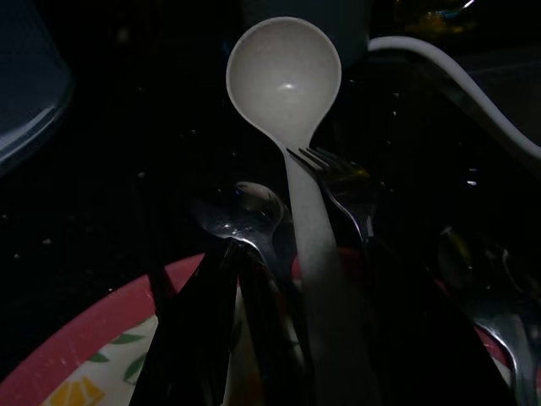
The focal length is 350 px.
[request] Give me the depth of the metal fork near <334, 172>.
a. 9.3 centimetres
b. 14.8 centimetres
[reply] b. 14.8 centimetres
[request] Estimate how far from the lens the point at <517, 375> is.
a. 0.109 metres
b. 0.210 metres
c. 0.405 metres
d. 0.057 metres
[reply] a. 0.109 metres
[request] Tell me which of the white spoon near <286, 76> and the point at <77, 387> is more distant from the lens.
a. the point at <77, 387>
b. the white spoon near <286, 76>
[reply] b. the white spoon near <286, 76>
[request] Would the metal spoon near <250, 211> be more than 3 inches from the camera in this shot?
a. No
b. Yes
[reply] b. Yes
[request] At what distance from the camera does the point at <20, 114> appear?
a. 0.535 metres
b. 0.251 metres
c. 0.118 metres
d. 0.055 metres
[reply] b. 0.251 metres
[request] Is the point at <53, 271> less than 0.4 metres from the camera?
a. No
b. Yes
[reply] b. Yes
